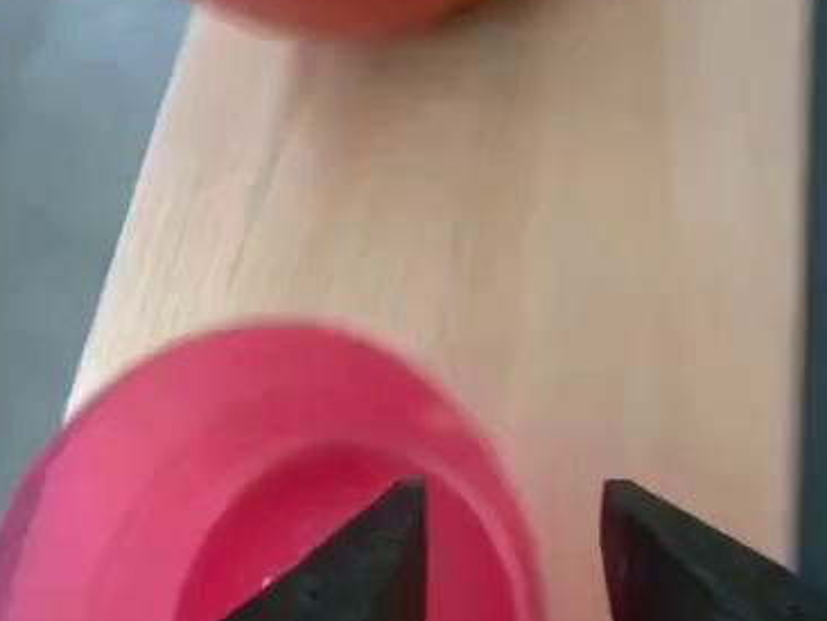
The red bowl at <245, 441>: left or right of the hand?
The red bowl at <245, 441>? left.
How far in the gripper's pointing direction does the red bowl at <245, 441> lie beyond the fingertips (centimeters)?
Approximately 5.5 cm.
